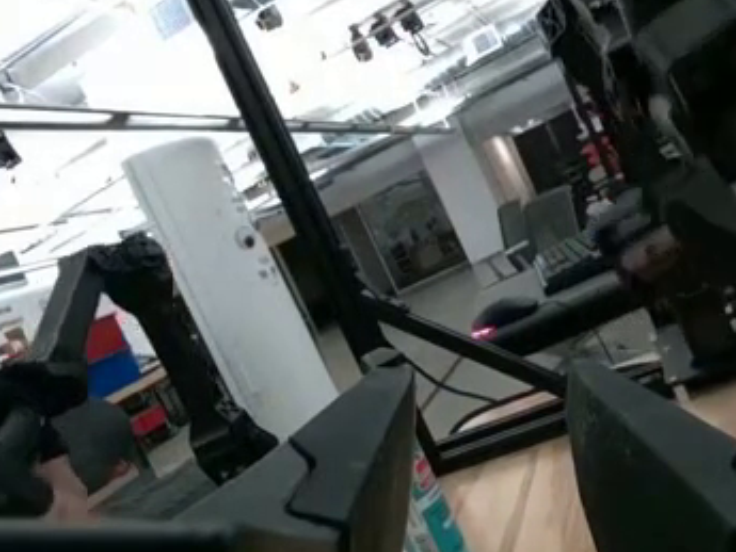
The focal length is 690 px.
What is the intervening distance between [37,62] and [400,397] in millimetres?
4429

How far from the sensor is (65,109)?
3.336 m

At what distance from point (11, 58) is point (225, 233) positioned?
152.9 cm

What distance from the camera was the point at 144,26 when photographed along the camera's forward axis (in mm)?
3861

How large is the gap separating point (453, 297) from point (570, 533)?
4424mm

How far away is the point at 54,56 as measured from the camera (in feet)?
12.884

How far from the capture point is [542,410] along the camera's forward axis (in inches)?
32.09

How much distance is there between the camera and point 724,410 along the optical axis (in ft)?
2.065

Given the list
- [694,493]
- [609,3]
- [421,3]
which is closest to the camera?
[694,493]

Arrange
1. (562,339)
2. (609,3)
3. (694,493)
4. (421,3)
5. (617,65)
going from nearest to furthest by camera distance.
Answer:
1. (694,493)
2. (617,65)
3. (609,3)
4. (562,339)
5. (421,3)

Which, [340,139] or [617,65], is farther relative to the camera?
[340,139]

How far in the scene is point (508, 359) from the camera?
782 millimetres

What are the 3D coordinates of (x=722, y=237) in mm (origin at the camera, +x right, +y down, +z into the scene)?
(163, -18, 304)

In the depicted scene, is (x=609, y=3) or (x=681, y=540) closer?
(x=681, y=540)

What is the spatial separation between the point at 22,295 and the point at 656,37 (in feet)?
16.285

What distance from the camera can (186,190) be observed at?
3660 mm

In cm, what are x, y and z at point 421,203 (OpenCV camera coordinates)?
(42.1, -55.6, 529.6)

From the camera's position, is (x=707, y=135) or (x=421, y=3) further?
(x=421, y=3)

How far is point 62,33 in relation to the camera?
3.890 m

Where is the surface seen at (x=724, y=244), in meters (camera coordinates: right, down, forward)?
(0.165, -0.015, 0.306)

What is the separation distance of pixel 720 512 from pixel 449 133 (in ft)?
17.778

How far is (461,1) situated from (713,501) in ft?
18.225

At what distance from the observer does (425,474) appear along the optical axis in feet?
1.981
